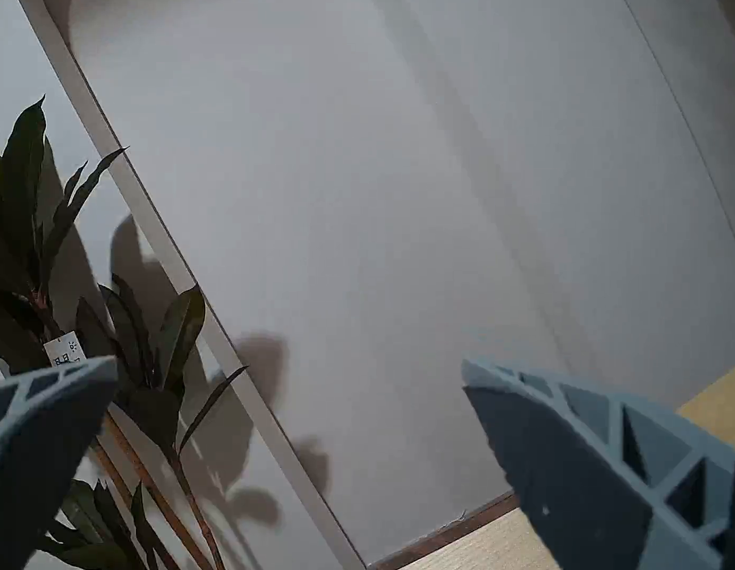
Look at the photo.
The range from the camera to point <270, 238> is 1.36 m.
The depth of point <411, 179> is 1.37 m.
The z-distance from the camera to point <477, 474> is 1.54 m.
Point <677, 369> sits 1.37 m from the camera.
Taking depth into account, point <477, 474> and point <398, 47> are 1.21 m apart.
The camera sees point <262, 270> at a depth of 1.37 m.
